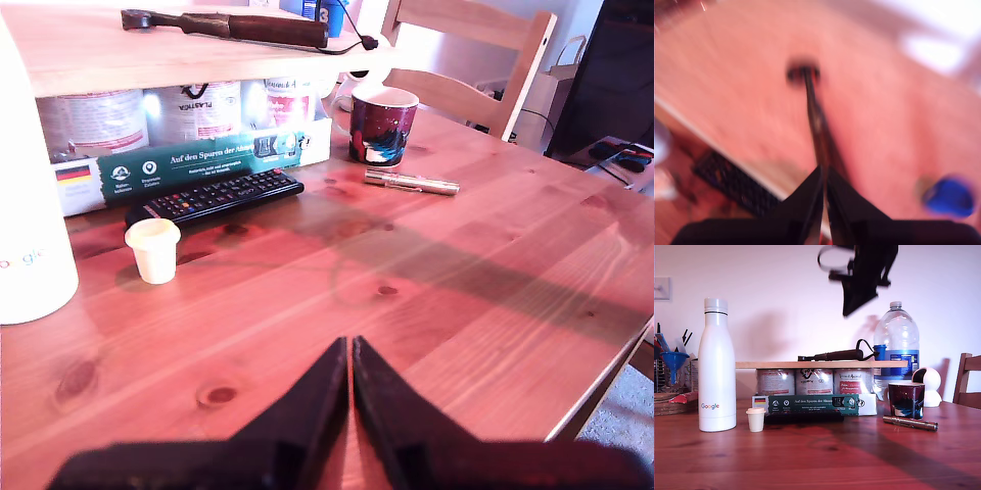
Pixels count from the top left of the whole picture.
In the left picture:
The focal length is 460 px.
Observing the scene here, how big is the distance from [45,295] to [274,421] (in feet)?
0.954

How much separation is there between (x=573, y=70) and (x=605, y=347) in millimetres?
1573

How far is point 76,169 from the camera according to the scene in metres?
0.404

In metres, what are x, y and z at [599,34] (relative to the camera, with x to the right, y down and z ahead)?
(0.890, -0.753, 1.583)

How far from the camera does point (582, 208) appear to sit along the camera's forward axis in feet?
1.813

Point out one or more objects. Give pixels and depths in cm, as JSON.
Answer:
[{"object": "reddish-brown wooden tabletop", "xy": [492, 264], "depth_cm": 43.0}]

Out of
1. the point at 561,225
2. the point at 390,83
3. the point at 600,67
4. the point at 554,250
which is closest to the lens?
the point at 554,250

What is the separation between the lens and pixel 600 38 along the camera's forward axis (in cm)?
158.9

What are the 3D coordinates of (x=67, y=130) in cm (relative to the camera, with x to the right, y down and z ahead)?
(-22.8, -10.4, 39.2)

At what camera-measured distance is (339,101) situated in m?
0.774

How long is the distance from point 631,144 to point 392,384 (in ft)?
7.273

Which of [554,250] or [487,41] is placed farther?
[487,41]

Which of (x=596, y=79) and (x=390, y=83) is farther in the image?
(x=596, y=79)

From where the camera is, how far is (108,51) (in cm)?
37.0

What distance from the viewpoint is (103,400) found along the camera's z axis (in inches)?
10.59

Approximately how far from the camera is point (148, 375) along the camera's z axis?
0.286m

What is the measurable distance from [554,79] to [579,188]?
111.0 centimetres

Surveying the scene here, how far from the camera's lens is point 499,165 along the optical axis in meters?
0.644
